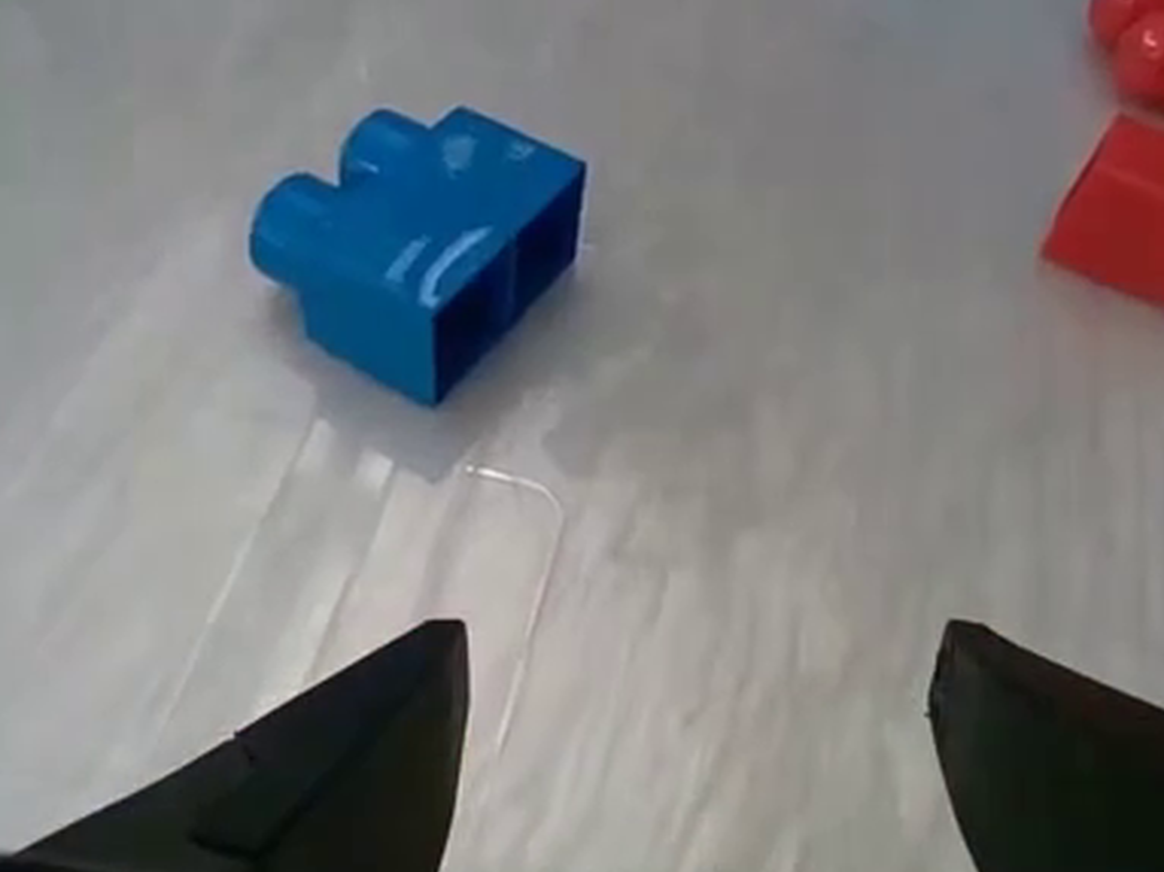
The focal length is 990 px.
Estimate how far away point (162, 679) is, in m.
0.181
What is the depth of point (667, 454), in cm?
22.3
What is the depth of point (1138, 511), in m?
0.229
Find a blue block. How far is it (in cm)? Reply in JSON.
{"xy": [420, 250], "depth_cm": 20.8}
